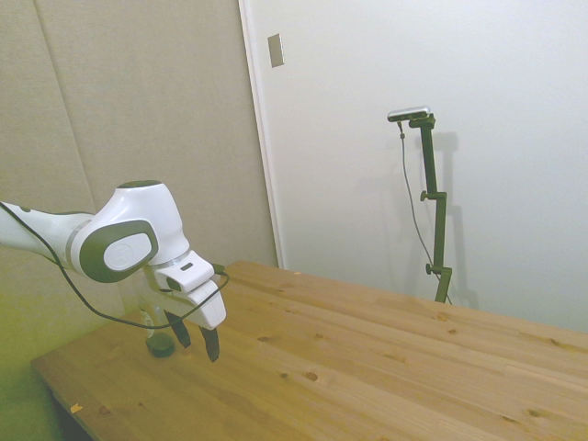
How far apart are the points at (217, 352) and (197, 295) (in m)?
0.159
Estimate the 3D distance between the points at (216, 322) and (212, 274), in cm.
8.0
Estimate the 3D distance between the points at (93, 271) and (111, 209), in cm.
9.7
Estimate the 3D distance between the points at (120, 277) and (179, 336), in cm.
24.3
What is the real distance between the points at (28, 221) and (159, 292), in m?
0.243
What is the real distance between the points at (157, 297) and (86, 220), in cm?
21.0
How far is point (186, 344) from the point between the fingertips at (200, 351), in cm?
4.0
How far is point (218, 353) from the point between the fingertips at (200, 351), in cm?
5.0
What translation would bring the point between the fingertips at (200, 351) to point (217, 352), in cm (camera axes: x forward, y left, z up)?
-3.2, -3.9, 1.0
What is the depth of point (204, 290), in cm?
59.4
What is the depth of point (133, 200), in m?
0.551
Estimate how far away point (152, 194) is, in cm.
56.5
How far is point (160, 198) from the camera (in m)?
0.574
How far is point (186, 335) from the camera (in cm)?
72.9
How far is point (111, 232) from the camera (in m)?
0.510
